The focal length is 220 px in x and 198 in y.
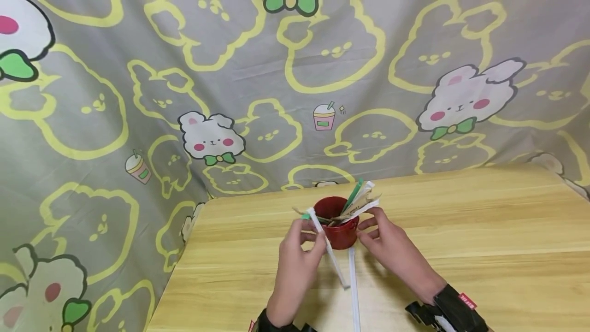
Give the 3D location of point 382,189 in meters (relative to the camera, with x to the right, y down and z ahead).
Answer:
(0.275, 0.078, 0.642)

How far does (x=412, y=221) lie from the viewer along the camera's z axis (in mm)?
534

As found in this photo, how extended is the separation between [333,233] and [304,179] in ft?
0.743

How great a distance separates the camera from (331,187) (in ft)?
2.221

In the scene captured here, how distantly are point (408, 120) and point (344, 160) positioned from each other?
19.7 cm

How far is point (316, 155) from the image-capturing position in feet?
2.036

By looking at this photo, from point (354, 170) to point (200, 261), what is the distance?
516 millimetres

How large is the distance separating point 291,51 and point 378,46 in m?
0.168

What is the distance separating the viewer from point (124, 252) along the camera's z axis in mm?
466

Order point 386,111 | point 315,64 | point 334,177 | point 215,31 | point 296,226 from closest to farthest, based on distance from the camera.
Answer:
point 296,226
point 215,31
point 315,64
point 386,111
point 334,177

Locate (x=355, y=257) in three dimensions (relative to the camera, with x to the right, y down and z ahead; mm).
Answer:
(151, 235, 501)

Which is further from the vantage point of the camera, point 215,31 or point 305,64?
point 305,64

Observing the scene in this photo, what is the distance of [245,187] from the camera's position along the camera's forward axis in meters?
0.723

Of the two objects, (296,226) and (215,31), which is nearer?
(296,226)

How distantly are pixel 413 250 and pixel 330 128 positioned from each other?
338 millimetres

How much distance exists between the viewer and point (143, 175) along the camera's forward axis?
505 millimetres

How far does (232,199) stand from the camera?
2.442 ft

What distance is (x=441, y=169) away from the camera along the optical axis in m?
0.620

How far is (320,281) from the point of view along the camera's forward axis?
47.6cm

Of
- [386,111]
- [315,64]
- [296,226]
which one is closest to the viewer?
[296,226]

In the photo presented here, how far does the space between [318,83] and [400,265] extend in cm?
42.1

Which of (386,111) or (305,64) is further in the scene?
(386,111)

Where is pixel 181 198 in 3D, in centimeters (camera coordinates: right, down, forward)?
(-32.8, 11.1, 65.5)
